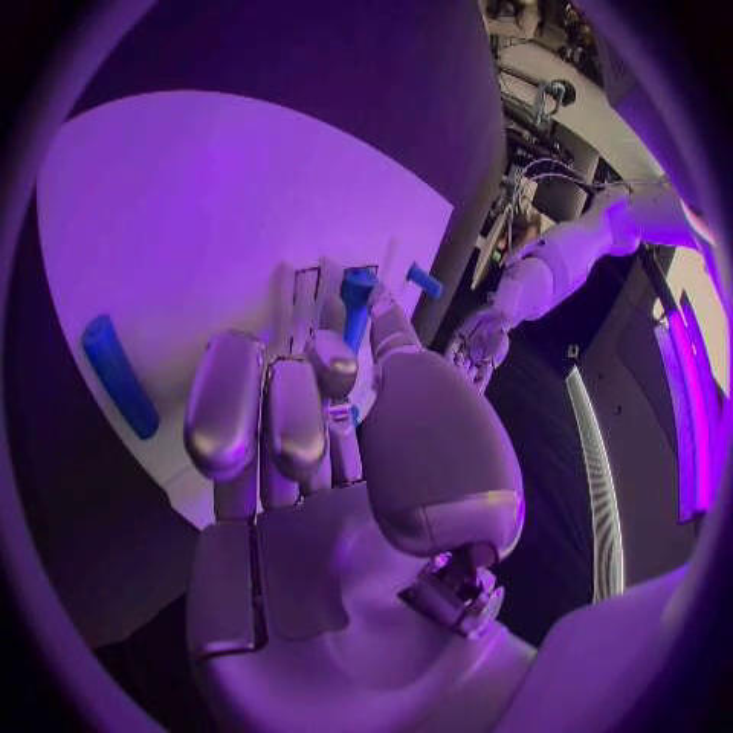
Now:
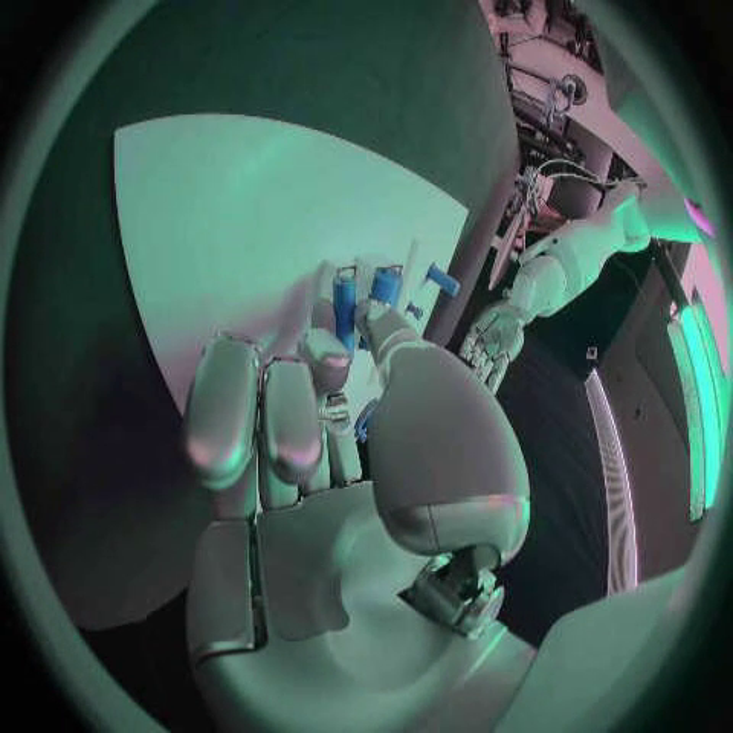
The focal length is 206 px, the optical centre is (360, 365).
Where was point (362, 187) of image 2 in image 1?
[329, 174]
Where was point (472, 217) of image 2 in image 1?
[456, 216]
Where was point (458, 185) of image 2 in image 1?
[443, 180]
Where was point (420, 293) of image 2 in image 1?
[400, 296]
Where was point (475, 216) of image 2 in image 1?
[459, 215]
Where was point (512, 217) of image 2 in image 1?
[495, 217]
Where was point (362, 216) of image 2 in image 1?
[329, 208]
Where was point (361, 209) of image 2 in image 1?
[327, 201]
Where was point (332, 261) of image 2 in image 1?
[292, 262]
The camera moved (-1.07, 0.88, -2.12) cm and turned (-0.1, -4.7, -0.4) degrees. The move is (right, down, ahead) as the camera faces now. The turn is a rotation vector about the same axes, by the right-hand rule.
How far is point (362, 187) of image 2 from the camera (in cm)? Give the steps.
Same point in image 1: (329, 174)
Lens distortion: too large to triangulate
Depth by eye ≈ 12.2 cm
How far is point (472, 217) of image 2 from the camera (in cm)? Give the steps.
Same point in image 1: (456, 216)
Lens distortion: too large to triangulate
Depth by eye ≈ 30.1 cm
